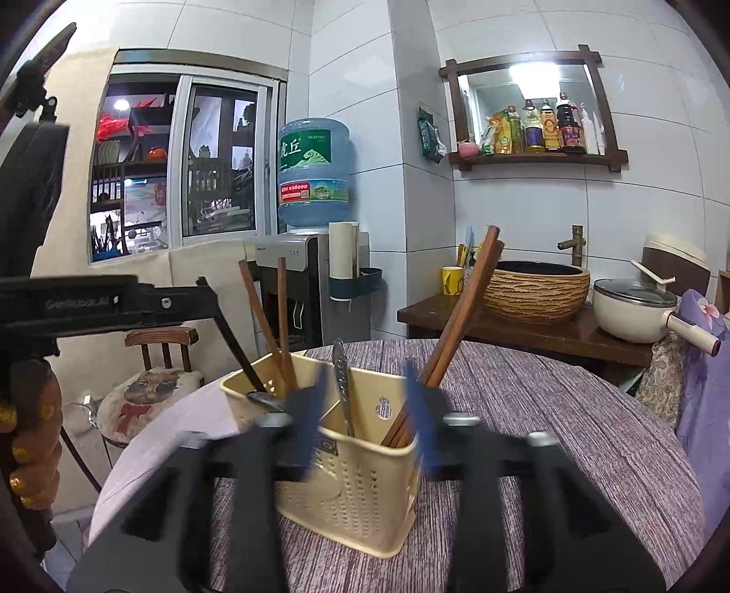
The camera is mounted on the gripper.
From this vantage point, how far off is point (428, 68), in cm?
90.1cm
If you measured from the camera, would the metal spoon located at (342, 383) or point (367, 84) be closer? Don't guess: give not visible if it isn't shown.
the metal spoon located at (342, 383)
